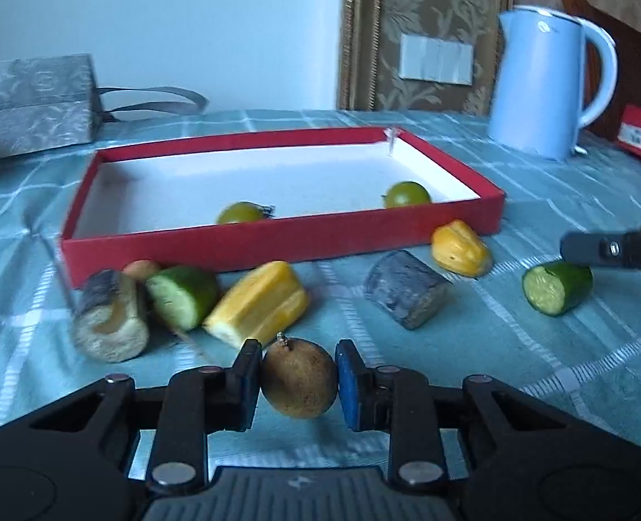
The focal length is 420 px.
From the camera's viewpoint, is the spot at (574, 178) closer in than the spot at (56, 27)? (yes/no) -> yes
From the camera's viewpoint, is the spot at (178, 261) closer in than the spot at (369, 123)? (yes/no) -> yes
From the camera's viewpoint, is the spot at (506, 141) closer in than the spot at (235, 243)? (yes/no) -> no
